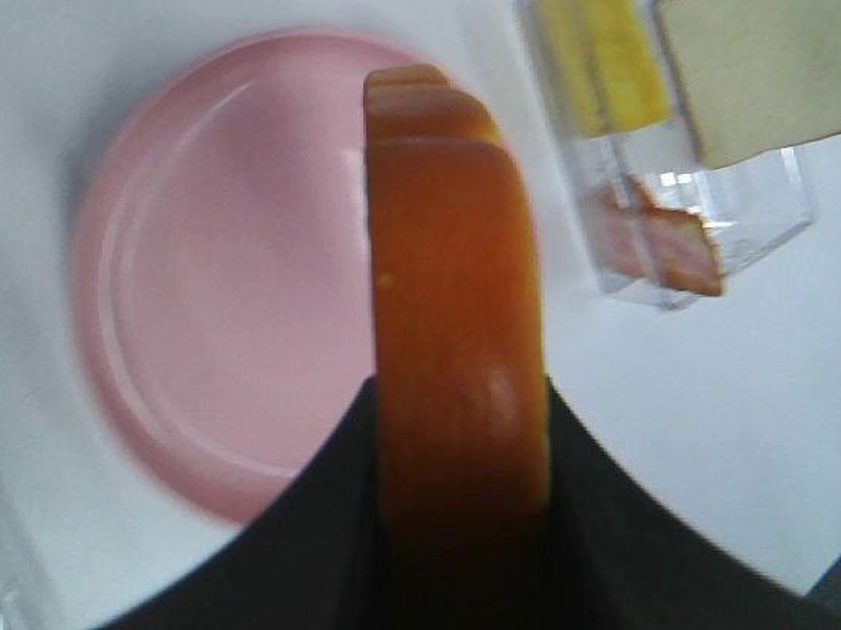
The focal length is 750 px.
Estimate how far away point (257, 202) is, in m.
0.329
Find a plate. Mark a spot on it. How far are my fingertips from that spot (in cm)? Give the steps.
Where the fingertips would meet: pixel (451, 428), depth ~ 12.1 cm
Plate: pixel (222, 293), depth ~ 32.0 cm
Forward = object depth - fingertip depth = 32.0 - 12.1 = 19.9 cm
Right of the fingertips ~ -9.8 cm
Down from the fingertips ~ -0.5 cm
Distance = sqrt(forward**2 + right**2 + down**2) = sqrt(19.9**2 + (-9.8)**2 + (-0.5)**2) = 22.2 cm
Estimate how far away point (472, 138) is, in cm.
10.1
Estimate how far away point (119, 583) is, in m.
0.300
